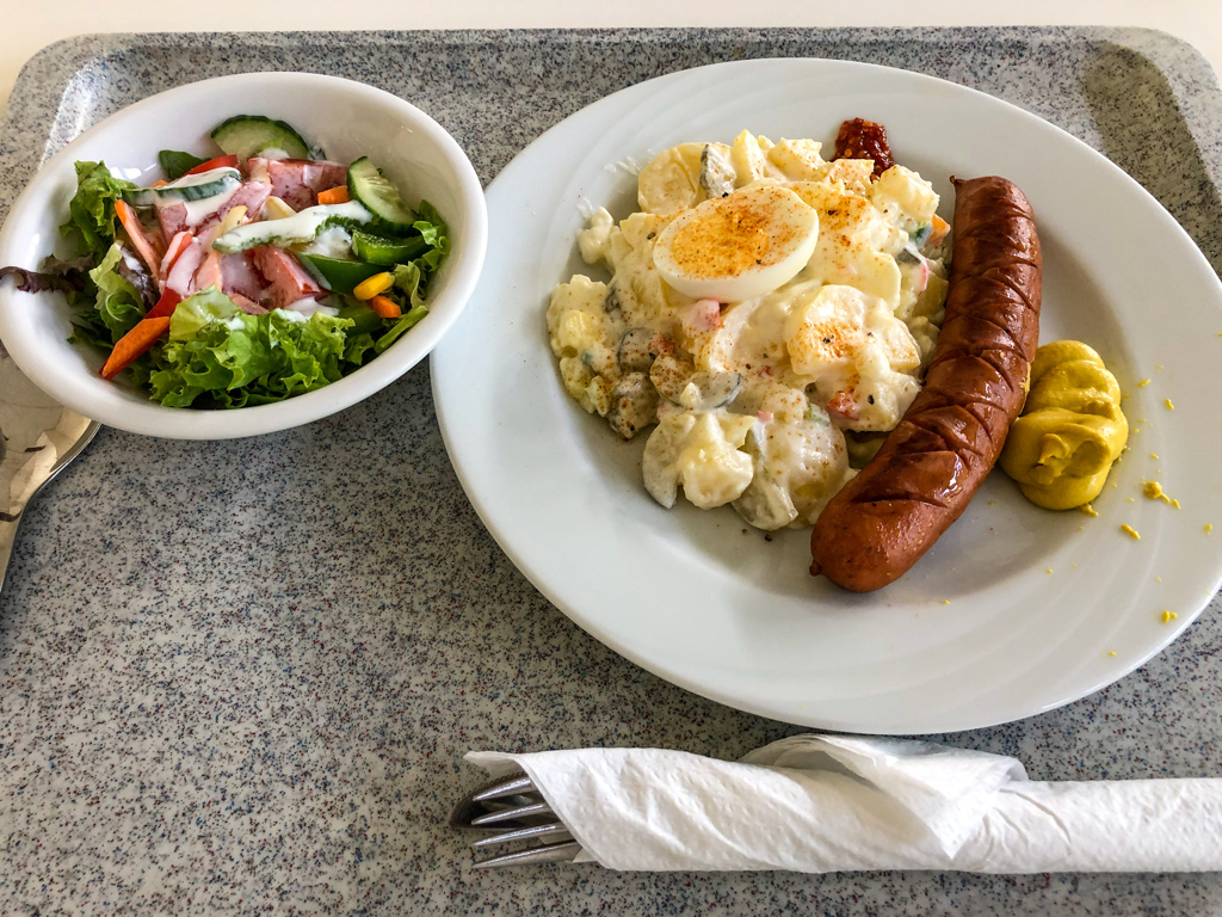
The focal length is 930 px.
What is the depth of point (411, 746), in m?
0.274
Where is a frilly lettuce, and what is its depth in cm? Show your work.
Position in the image: (244, 355)
Edge pixels: (158, 359), (344, 348)
Size in the image = √((344 − 158)² + (359 − 348)²) = 186 px
True size ≈ 5.7 cm
Depth = focal length × true size ÷ size in the image = 930 × 5.7 ÷ 186 = 28.5 cm
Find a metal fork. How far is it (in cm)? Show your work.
Position in the image: (514, 823)
Edge pixels: (463, 799), (579, 853)
Size in the image = √((579 − 463)² + (853 − 799)²) = 128 px
True size ≈ 3.5 cm
Depth = focal length × true size ÷ size in the image = 930 × 3.5 ÷ 128 = 25.4 cm
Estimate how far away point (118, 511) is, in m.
0.312
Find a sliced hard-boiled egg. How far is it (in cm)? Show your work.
Position in the image: (739, 244)
Edge pixels: (658, 268), (818, 220)
Size in the image = √((818 − 658)² + (268 − 220)²) = 167 px
True size ≈ 5.9 cm
Depth = focal length × true size ÷ size in the image = 930 × 5.9 ÷ 167 = 32.9 cm
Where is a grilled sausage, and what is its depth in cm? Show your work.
Position in the image: (946, 401)
Edge pixels: (865, 589), (1030, 207)
Size in the image = √((1030 − 865)² + (589 − 207)²) = 416 px
True size ≈ 13.6 cm
Depth = focal length × true size ÷ size in the image = 930 × 13.6 ÷ 416 = 30.4 cm
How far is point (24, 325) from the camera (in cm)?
28.4
